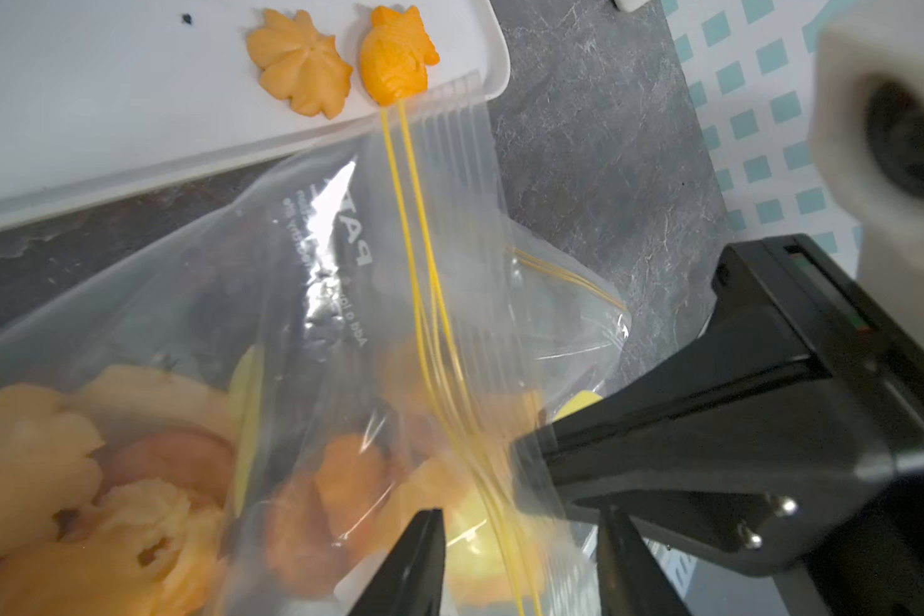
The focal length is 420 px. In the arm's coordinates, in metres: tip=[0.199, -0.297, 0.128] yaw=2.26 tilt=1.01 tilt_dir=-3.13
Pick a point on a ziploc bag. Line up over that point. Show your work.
Ziploc bag: pixel (208, 426)
Spot straight below the gripper: (360, 491)
Gap right in the picture ≈ -0.045 m
Gap up in the picture ≈ 0.022 m
Picture right, in the arm's axes = (cos(yaw), sin(yaw)) = (cos(2.26), sin(2.26)) = (-0.636, 0.772)
Picture up, in the arm's axes = (-sin(yaw), cos(yaw)) = (-0.772, -0.636)
Move = gap right × picture right + gap up × picture up = -0.045 × (-0.636, 0.772) + 0.022 × (-0.772, -0.636) = (0.012, -0.049) m
New position = tip + move = (0.199, -0.297) + (0.012, -0.049) = (0.211, -0.346) m
Length of the move = √(0.012² + (-0.049)²) = 0.050 m
Lined up before moving (within 0.02 m)? 0.050 ≥ 0.02, so no
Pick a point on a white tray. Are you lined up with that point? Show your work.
White tray: pixel (79, 102)
Spot straight below the gripper: (360, 491)
Gap right in the picture ≈ -0.092 m
Gap up in the picture ≈ 0.118 m
Picture right, in the arm's axes = (cos(yaw), sin(yaw)) = (cos(2.26), sin(2.26)) = (-0.636, 0.772)
Picture up, in the arm's axes = (-sin(yaw), cos(yaw)) = (-0.772, -0.636)
Move = gap right × picture right + gap up × picture up = -0.092 × (-0.636, 0.772) + 0.118 × (-0.772, -0.636) = (-0.033, -0.146) m
New position = tip + move = (0.199, -0.297) + (-0.033, -0.146) = (0.166, -0.443) m
Length of the move = √((-0.033)² + (-0.146)²) = 0.150 m
Lined up (within 0.02 m)? 0.150 ≥ 0.02, so no
